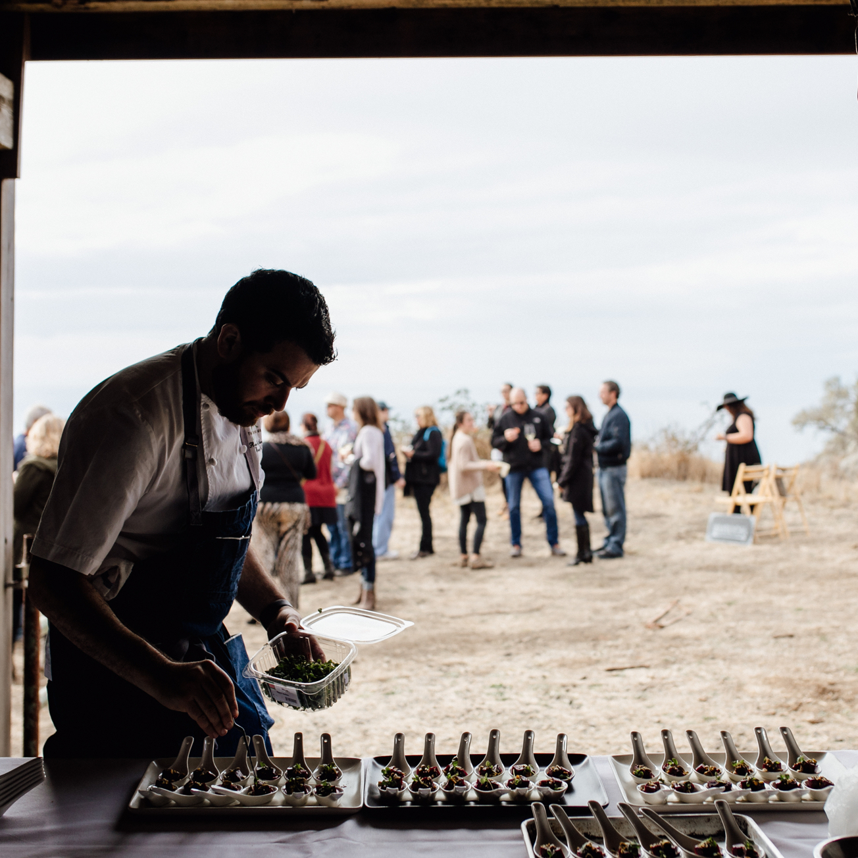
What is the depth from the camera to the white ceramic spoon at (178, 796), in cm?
142.8
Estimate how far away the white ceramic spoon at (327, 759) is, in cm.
155.7
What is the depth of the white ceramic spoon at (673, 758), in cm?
158.0
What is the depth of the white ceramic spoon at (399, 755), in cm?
158.7
